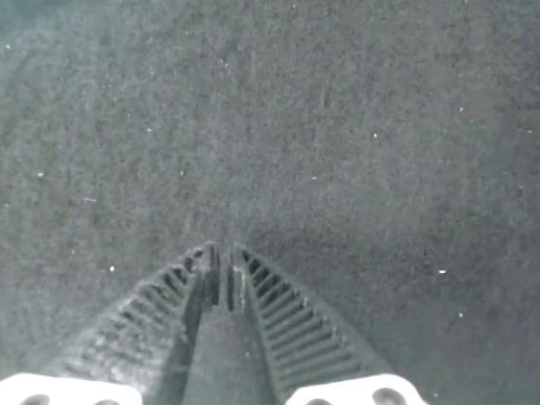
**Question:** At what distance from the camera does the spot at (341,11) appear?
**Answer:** 15.5 cm

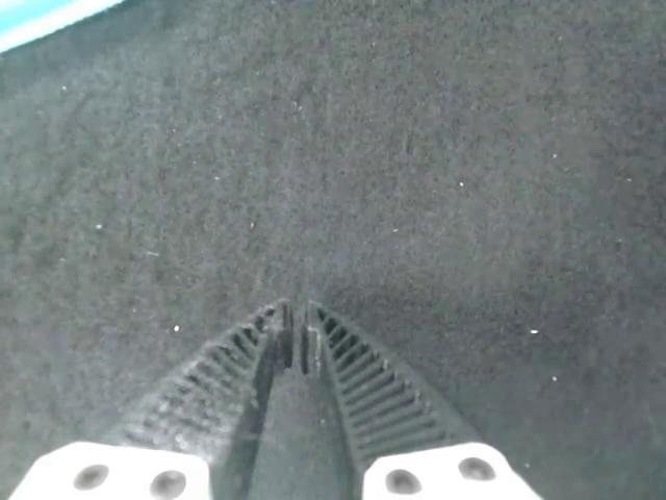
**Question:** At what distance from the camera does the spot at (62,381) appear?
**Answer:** 15.2 cm

